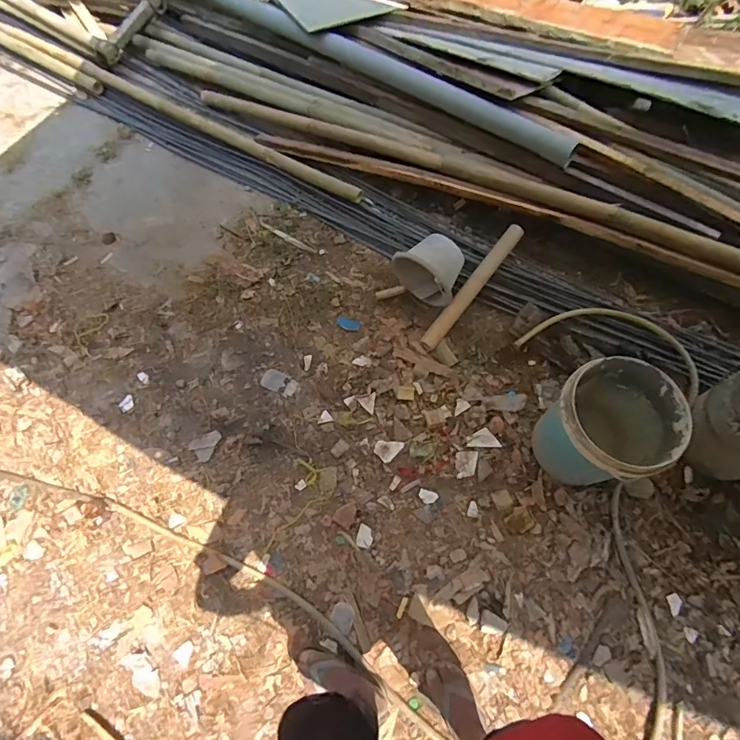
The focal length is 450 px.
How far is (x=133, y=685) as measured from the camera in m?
1.272

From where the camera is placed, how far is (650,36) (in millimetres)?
1949

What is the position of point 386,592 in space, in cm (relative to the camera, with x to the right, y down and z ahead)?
(4.9, 67.2, 137.2)

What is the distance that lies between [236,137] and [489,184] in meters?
1.228

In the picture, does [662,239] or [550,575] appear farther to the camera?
[662,239]

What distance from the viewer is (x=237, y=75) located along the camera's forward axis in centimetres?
233.8

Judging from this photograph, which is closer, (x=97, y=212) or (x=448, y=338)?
(x=448, y=338)

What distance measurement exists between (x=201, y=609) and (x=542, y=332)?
1449mm

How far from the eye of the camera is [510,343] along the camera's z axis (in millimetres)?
1681

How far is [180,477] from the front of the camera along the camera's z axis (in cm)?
151.3

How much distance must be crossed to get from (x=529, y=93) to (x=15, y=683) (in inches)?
108.39

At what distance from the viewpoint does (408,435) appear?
1.567 meters

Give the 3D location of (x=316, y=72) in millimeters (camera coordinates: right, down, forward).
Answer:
(-271, -1498, 2291)

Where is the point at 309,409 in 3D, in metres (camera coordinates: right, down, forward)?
(-0.213, 0.141, 1.614)

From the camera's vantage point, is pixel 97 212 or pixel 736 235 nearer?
pixel 736 235

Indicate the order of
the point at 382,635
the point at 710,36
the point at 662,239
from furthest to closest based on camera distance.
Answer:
the point at 710,36 → the point at 662,239 → the point at 382,635

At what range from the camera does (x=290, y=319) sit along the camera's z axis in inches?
69.53

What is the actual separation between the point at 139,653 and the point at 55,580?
1.180 ft

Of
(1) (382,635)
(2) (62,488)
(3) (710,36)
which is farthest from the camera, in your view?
(3) (710,36)

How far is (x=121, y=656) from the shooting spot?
129.8cm

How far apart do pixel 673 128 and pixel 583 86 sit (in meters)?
0.412

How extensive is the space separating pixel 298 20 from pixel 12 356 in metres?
1.999

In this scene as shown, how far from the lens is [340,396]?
5.401 feet
